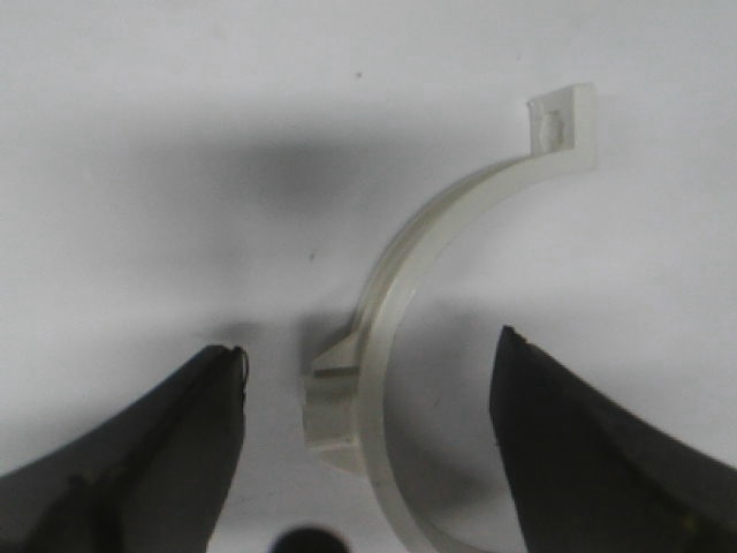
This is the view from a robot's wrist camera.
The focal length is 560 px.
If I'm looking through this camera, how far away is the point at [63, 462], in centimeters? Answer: 7.2 cm
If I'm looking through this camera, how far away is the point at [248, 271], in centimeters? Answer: 14.2 cm
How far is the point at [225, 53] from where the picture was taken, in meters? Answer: 0.138 m
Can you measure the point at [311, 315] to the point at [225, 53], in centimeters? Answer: 6.8 cm
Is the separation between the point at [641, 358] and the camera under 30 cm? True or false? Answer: true
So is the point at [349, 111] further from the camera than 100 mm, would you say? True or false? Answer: true
